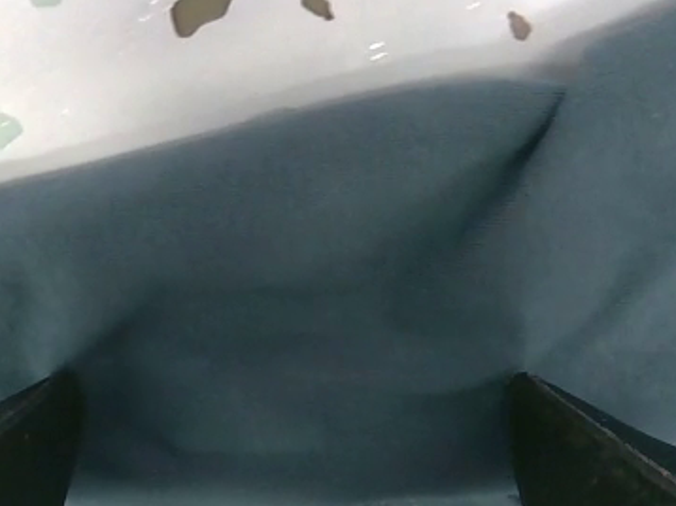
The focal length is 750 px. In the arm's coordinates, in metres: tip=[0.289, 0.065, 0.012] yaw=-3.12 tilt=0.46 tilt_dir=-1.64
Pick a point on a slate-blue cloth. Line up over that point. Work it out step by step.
Slate-blue cloth: pixel (293, 303)
Going straight down, the gripper lands at: (291, 395)
Error right in the picture ≈ 0.000 m
Error up in the picture ≈ 0.022 m
Picture right, in the arm's axes = (cos(yaw), sin(yaw)) = (cos(-3.12), sin(-3.12)) = (-1.000, -0.022)
Picture up, in the arm's axes = (-sin(yaw), cos(yaw)) = (0.022, -1.000)
Move = error right * picture right + error up * picture up = 0.000 * (-1.000, -0.022) + 0.022 * (0.022, -1.000) = (0.000, -0.022) m
Target = tip + move = (0.289, 0.065) + (0.000, -0.022) = (0.289, 0.043) m
Length of the move = sqrt(0.000^2 + (-0.022)^2) = 0.022 m
Lined up before the move (within 0.02 m)? 0.022 >= 0.02, so no
